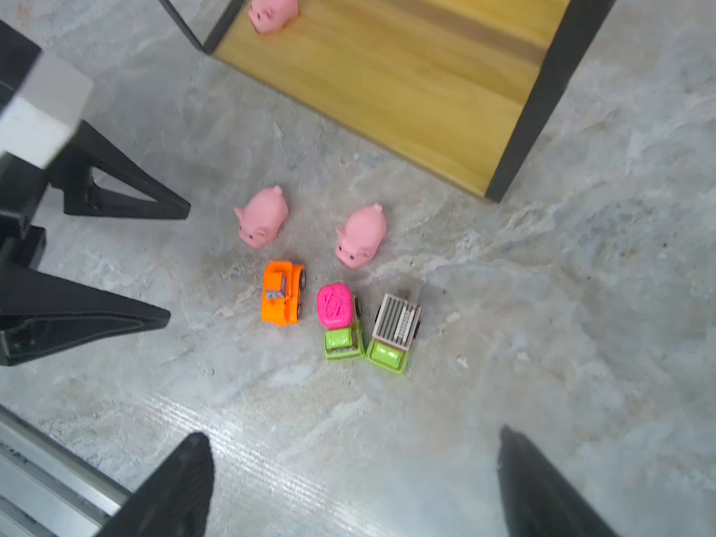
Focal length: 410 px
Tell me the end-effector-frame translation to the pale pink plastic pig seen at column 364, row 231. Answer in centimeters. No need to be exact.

1 cm right, then 6 cm down, then 21 cm forward

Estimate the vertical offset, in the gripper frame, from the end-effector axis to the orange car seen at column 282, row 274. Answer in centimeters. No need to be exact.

8 cm down

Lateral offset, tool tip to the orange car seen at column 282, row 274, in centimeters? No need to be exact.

5 cm left

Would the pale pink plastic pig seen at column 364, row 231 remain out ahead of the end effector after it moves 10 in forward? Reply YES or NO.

NO

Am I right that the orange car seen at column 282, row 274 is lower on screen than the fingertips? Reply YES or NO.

NO

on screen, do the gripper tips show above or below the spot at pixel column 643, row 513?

above

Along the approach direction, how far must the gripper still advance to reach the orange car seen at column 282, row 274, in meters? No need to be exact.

approx. 0.19 m

